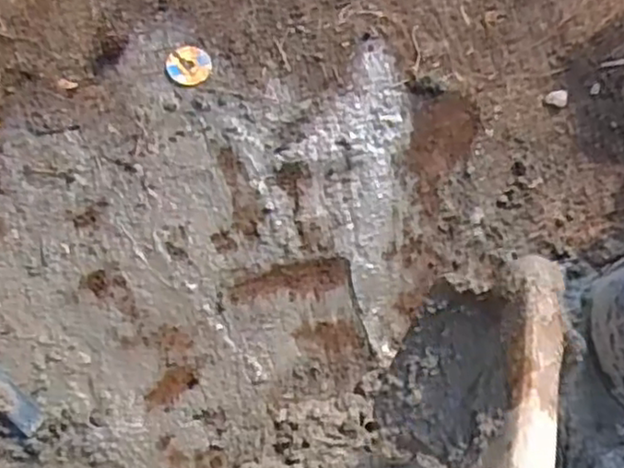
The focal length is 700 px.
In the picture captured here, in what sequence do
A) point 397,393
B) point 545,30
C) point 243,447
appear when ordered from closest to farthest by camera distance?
1. point 397,393
2. point 243,447
3. point 545,30

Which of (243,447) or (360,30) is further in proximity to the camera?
(360,30)

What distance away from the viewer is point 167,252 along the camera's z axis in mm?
909

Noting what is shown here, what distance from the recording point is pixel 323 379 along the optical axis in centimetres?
88.5

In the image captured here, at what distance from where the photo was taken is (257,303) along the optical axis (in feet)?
2.969

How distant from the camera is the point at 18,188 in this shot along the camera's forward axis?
0.908m

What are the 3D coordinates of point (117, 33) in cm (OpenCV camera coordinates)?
(-27.3, -28.1, 97.7)

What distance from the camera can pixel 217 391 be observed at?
0.865 m

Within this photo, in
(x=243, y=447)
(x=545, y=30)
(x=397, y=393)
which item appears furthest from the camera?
(x=545, y=30)

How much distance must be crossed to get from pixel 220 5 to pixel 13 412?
0.613m

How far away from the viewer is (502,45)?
1.043 metres

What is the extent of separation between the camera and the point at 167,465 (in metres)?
0.827

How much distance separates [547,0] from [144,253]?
27.69 inches

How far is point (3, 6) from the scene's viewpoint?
96.9cm

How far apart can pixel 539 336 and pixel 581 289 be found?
0.381 meters

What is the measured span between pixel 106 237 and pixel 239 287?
0.184 m

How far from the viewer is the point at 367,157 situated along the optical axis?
3.207 feet

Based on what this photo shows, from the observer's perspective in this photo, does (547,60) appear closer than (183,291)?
No

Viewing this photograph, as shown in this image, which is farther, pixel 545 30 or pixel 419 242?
pixel 545 30

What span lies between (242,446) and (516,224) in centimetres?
46.9

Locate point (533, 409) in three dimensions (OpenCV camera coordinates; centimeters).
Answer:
(17.2, 13.6, 55.0)

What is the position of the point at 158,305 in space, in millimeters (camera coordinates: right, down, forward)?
(-196, 91, 888)

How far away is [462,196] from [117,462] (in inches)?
22.17
